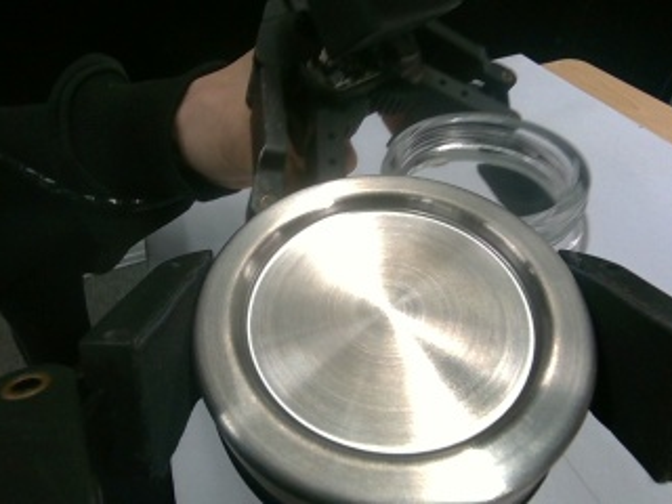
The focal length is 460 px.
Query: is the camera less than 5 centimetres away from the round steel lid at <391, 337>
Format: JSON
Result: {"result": false}
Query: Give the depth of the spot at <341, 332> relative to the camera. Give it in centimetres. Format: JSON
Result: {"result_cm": 7.8}
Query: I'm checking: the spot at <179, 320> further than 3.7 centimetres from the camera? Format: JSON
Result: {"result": true}
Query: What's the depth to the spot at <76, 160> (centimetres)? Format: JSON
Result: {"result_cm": 24.5}
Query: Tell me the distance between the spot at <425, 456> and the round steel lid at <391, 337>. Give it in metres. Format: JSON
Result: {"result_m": 0.020}
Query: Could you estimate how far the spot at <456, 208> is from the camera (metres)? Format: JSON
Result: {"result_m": 0.091}
